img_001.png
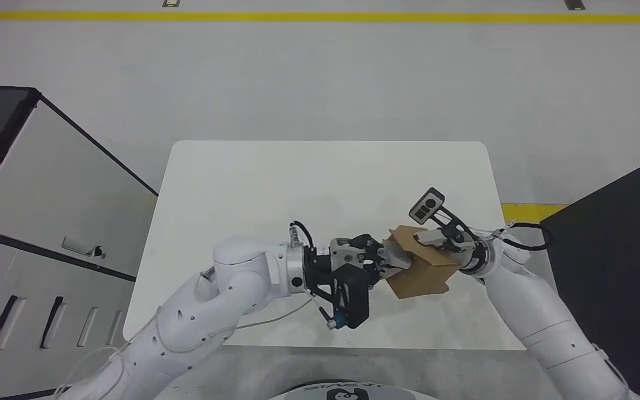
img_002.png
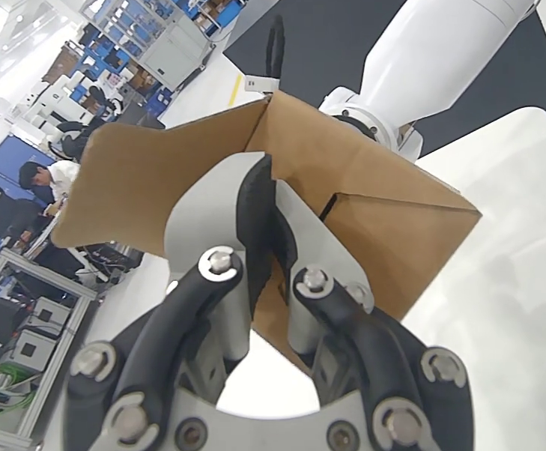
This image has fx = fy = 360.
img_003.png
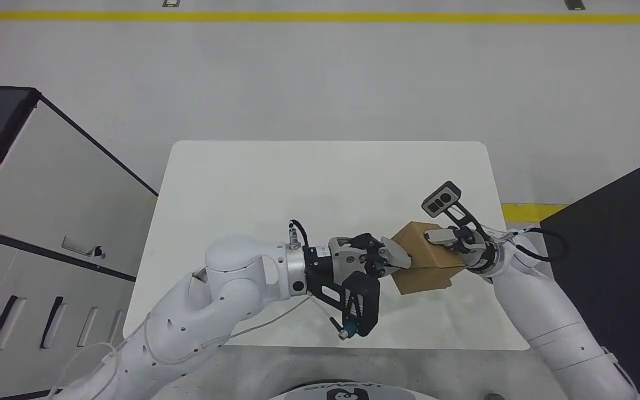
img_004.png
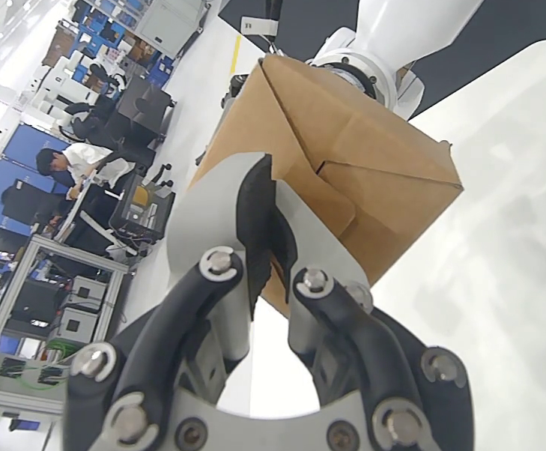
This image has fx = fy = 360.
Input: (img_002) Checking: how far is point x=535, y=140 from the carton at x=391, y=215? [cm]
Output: 45.5
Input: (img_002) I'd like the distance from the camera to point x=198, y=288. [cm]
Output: 8.5
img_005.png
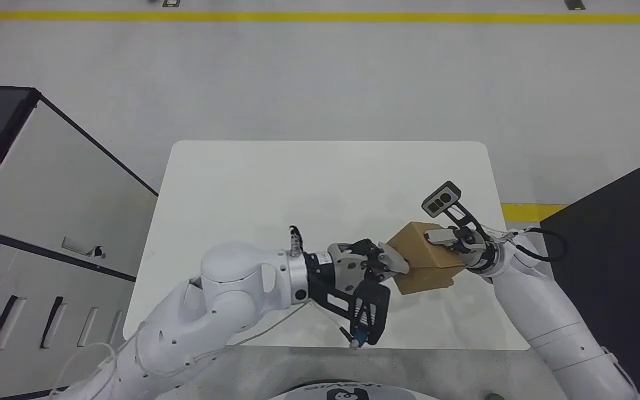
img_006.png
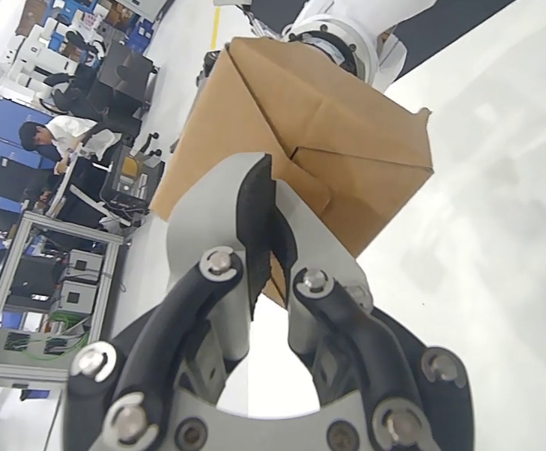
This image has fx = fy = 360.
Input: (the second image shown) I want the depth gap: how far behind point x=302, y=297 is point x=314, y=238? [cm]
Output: 2.0
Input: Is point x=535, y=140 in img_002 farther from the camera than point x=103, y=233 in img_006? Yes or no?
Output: No
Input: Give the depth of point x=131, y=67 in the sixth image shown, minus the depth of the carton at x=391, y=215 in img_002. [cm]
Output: 407.6
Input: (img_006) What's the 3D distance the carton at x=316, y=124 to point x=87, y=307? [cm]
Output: 322.7
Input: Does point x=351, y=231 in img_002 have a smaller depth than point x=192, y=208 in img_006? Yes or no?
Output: No
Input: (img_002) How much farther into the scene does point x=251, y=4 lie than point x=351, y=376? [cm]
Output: 107.8
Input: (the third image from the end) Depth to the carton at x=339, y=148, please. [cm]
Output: 12.5
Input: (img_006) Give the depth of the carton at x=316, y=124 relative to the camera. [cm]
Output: 14.0
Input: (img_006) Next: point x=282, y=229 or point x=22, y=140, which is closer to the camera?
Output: point x=282, y=229
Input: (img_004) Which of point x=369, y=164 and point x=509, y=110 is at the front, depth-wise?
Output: point x=369, y=164
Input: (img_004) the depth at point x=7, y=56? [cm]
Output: 561.8
